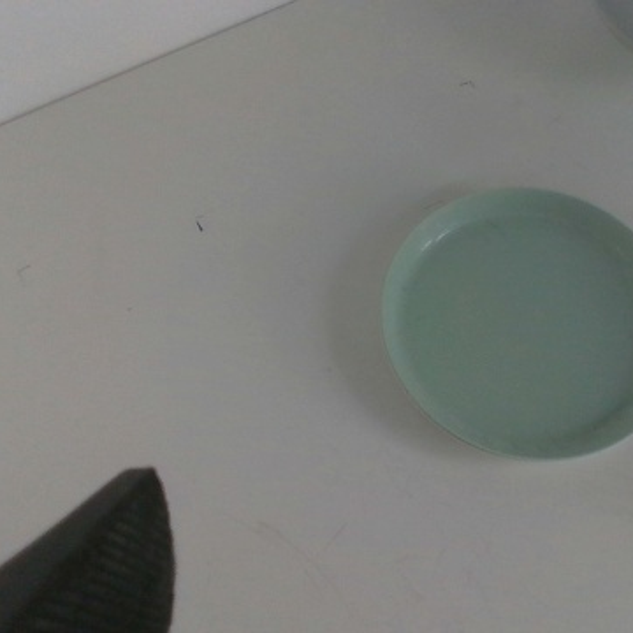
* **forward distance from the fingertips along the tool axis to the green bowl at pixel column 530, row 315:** 39 centimeters.
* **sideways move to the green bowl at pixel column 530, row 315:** Right by 9 centimeters.
